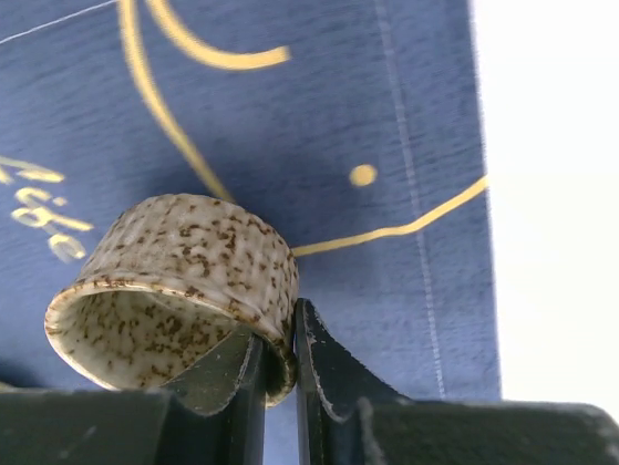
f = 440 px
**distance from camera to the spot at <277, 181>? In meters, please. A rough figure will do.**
0.13 m

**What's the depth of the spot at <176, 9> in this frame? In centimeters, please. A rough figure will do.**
11 cm

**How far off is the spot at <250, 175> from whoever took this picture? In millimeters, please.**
135 mm

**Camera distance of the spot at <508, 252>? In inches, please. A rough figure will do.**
5 in

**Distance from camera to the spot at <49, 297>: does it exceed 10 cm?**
yep

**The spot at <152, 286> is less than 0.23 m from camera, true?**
yep

